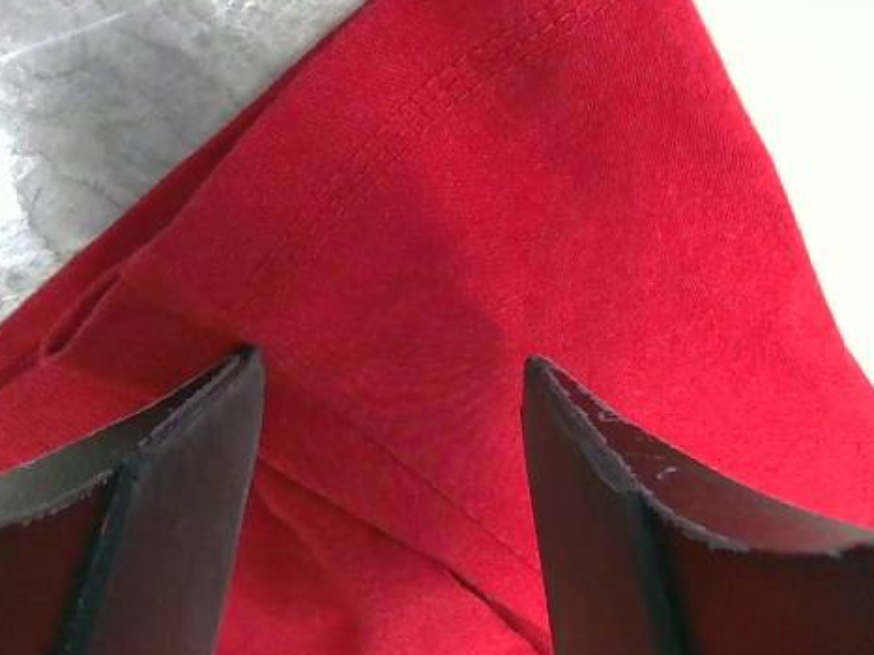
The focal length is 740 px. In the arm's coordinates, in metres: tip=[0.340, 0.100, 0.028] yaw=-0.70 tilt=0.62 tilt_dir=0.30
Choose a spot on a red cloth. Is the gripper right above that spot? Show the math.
Red cloth: at (515, 167)
Spot straight below the gripper: (369, 343)
Error right in the picture ≈ 0.033 m
Error up in the picture ≈ 0.037 m
Picture right, in the arm's axes = (cos(yaw), sin(yaw)) = (cos(-0.70), sin(-0.70)) = (0.765, -0.644)
Picture up, in the arm's axes = (-sin(yaw), cos(yaw)) = (0.644, 0.765)
Move = error right × picture right + error up × picture up = 0.033 × (0.765, -0.644) + 0.037 × (0.644, 0.765) = (0.049, 0.007) m
Target = tip + move = (0.340, 0.100) + (0.049, 0.007) = (0.389, 0.107) m
Distance to move = √(0.049² + 0.007²) = 0.049 m
Lined up (within 0.02 m)? 0.049 ≥ 0.02, so no
